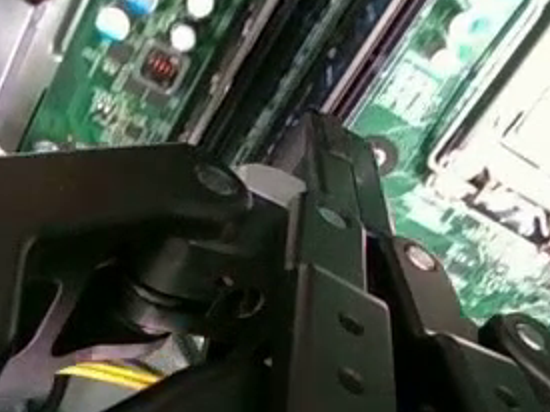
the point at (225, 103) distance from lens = 0.185 m
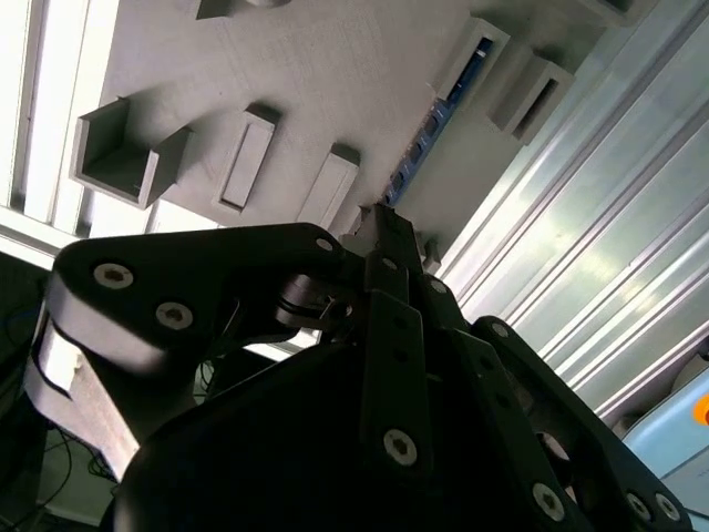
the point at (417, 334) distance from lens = 0.093 m
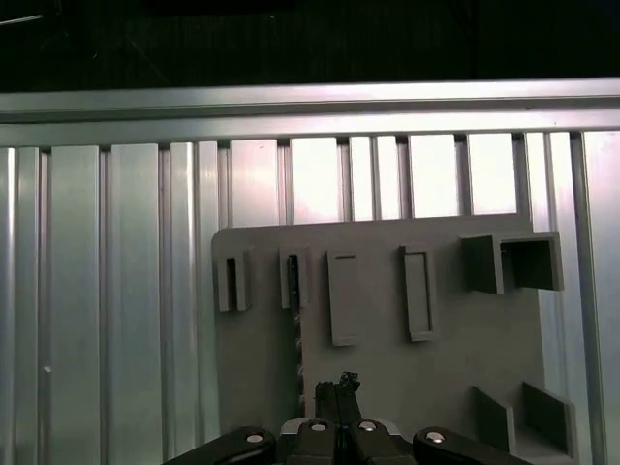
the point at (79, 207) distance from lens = 0.248 m
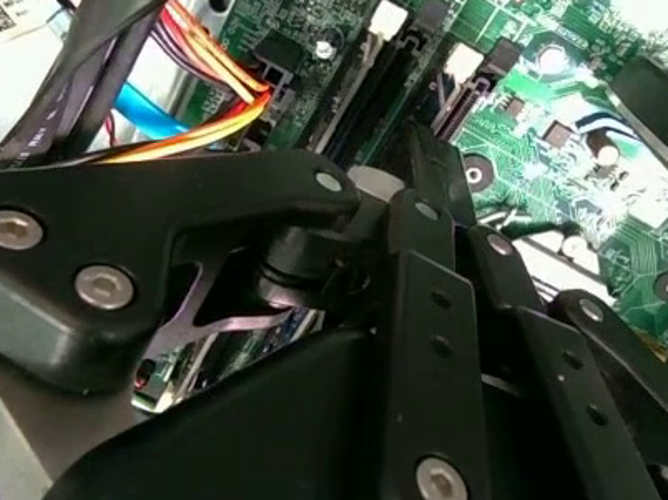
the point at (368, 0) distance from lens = 0.165 m
